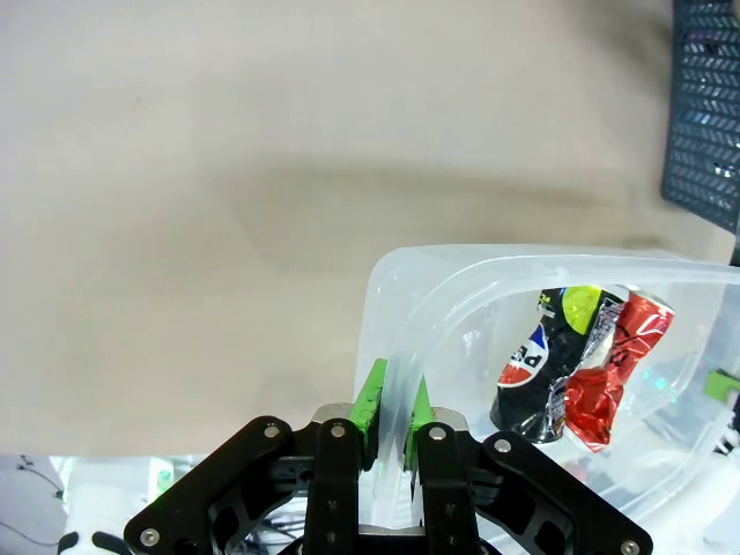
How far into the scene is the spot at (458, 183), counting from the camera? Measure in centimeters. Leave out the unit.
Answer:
35.6
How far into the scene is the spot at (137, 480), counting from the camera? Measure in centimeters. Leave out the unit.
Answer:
46.9
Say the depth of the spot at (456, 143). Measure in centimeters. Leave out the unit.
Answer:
34.0
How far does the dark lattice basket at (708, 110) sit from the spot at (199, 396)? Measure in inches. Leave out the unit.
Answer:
23.7
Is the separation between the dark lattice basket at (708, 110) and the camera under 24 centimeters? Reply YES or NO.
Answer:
NO.
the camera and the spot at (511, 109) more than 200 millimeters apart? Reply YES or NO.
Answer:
YES.
